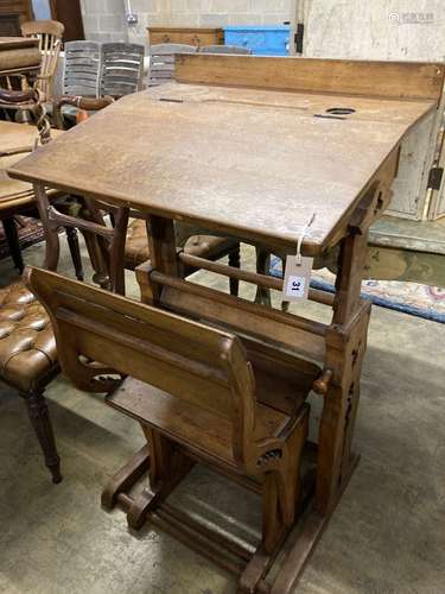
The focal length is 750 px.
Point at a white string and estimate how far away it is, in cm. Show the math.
Location: (303, 237)
Endpoints: (297, 265), (313, 212)
Apparent size = √((313 − 297)² + (265 − 212)²) = 55 px
Physical size ≈ 7.9 cm
Depth = focal length × physical size ÷ apparent size = 750 × 7.9 ÷ 55 = 107.7 cm
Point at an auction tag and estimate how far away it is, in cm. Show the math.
Location: (297, 278)
Endpoints: (292, 299), (300, 258)
Apparent size = √((300 − 292)² + (299 − 258)²) = 42 px
Physical size ≈ 6.4 cm
Depth = focal length × physical size ÷ apparent size = 750 × 6.4 ÷ 42 = 114.3 cm
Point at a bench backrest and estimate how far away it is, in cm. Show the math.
Location: (146, 348)
Endpoints: (27, 284), (253, 398)
Apparent size = √((253 − 27)² + (398 − 284)²) = 253 px
Physical size ≈ 38.2 cm
Depth = focal length × physical size ÷ apparent size = 750 × 38.2 ÷ 253 = 113.2 cm
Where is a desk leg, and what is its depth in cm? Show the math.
Location: (344, 373)
Endpoints: (328, 513), (356, 235)
Apparent size = √((356 − 328)² + (513 − 235)²) = 279 px
Physical size ≈ 50.3 cm
Depth = focal length × physical size ÷ apparent size = 750 × 50.3 ÷ 279 = 135.2 cm
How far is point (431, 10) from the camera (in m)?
1.452
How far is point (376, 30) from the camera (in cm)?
153.8
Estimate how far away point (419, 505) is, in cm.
162.0
